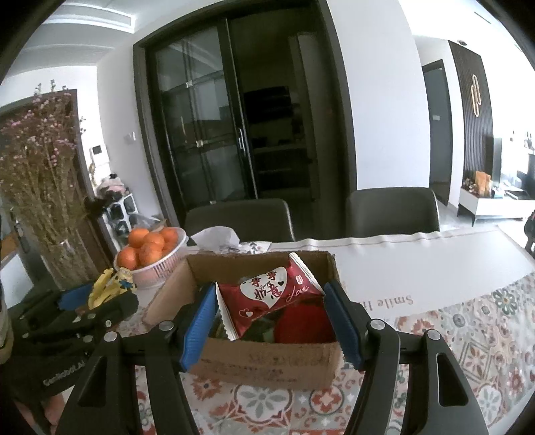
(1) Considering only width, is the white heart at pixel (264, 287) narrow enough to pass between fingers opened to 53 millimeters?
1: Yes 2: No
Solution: 1
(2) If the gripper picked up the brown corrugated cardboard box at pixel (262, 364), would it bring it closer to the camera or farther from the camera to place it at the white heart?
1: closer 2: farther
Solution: 1
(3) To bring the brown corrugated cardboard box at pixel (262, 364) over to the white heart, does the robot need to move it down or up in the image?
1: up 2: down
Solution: 1
